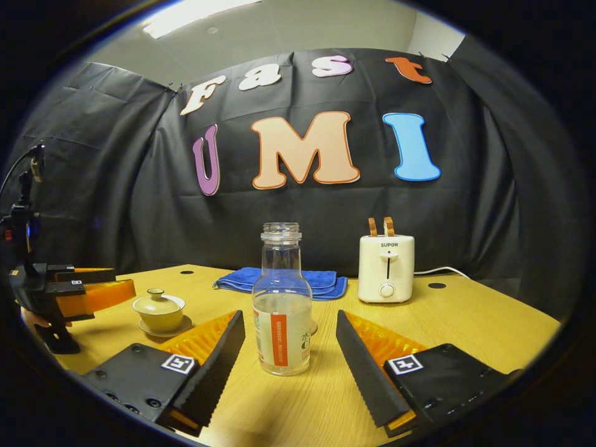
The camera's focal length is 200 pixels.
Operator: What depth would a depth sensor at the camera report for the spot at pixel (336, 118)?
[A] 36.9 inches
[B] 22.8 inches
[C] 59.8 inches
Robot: B
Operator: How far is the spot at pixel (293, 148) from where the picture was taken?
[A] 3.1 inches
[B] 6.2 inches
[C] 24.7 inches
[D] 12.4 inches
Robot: C
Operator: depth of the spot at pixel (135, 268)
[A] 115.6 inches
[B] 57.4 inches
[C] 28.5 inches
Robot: C
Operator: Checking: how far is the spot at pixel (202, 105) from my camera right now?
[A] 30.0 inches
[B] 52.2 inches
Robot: A
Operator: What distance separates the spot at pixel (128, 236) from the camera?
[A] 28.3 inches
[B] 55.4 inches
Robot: A
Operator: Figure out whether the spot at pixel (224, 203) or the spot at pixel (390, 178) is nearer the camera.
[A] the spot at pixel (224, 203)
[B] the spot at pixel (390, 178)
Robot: B
